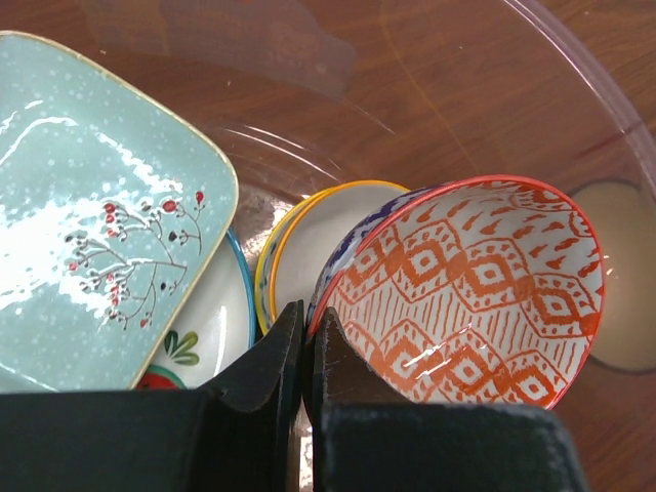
Say which is more distant from the camera: the point at (209, 25) or the point at (484, 349).
Answer:
point at (209, 25)
Distance, the point at (128, 81) to the point at (483, 336)? Answer in cm. No need to be exact.
Answer:
26
Work out how far the point at (579, 126) is from the camera's viewpoint. Answer in cm. No need to be exact.
Answer:
17
